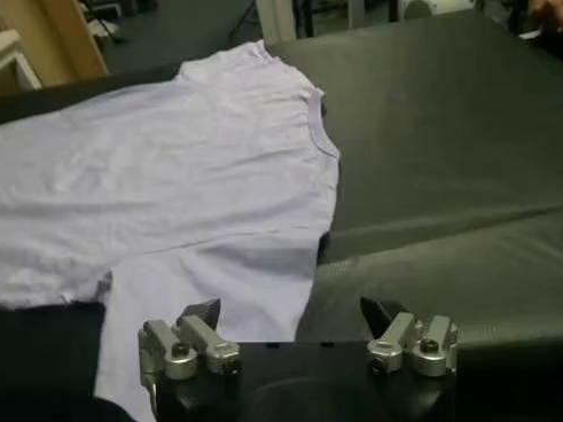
> Tell me the distance from the viewpoint to the surface at 381,103. In inches, please. A rough figure will do. Reply in plain English.
The camera is 18 inches from the surface at 381,103.
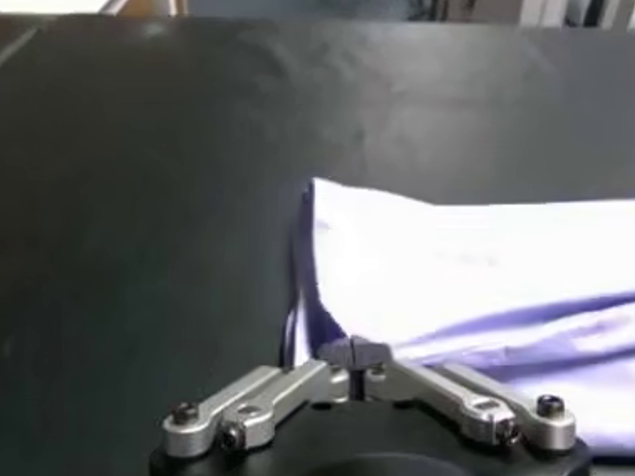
> Tell me the distance from the viewpoint to the surface at 22,398. In inches, please. A rough figure will do. Reply in plain English.
The camera is 10 inches from the surface at 22,398.
